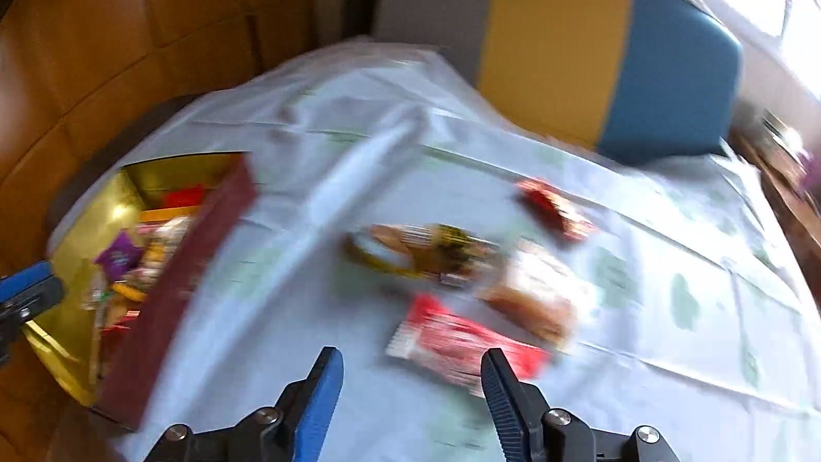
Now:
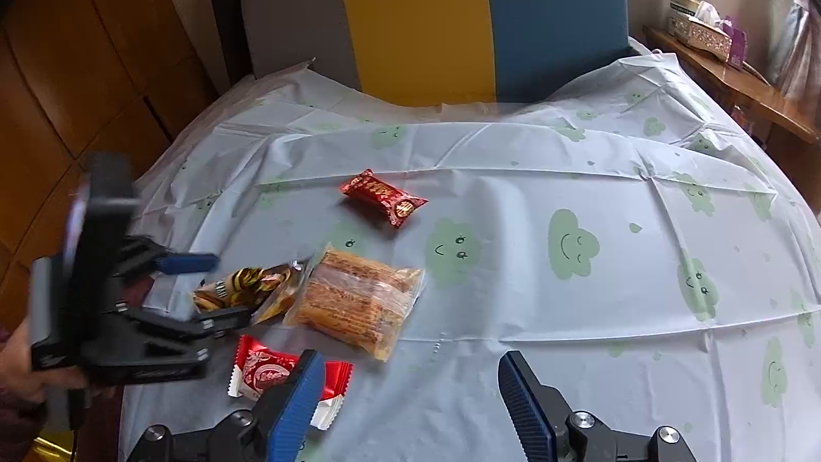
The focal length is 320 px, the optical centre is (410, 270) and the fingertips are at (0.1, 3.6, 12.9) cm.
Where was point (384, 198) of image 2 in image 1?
[563, 211]
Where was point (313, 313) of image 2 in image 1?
[513, 293]
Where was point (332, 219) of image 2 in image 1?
[506, 209]
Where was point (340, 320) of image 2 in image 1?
[541, 308]
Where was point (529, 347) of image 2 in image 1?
[657, 371]
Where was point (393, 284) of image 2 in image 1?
[578, 291]
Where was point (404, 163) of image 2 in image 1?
[567, 185]
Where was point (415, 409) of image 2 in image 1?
[584, 404]
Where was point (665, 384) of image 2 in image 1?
[723, 427]
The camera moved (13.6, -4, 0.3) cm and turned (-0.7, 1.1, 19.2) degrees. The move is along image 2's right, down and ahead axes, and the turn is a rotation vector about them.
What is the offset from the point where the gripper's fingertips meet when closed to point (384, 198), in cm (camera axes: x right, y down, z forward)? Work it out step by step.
Match in image 1: (563, 211)
Lens distortion: too large to triangulate
Depth by eye ≈ 27.1 cm
Right of the camera = (x - centre x) · depth / focal length = (384 - 410) · 27.1 / 320 = -2.2 cm
Down from the camera = (y - centre y) · depth / focal length = (198 - 270) · 27.1 / 320 = -6.1 cm
Offset = (right, down, depth) - fingertips = (-2.2, -6.1, 27.1) - (0.1, 3.6, 12.9) = (-2.3, -9.7, 14.2) cm
Would the fingertips close on that exact spot? no
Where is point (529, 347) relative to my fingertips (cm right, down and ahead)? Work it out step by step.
Match in image 1: (657, 371)
Lens distortion: too large to triangulate
Depth by eye ≈ 19.5 cm
Right of the camera ≈ 7.7 cm
Down from the camera ≈ 5.0 cm
Offset = (right, down, depth) - fingertips = (7.7, 5.0, 19.5) - (0.1, 3.6, 12.9) = (7.6, 1.4, 6.6) cm
Would the fingertips close on that exact spot? no
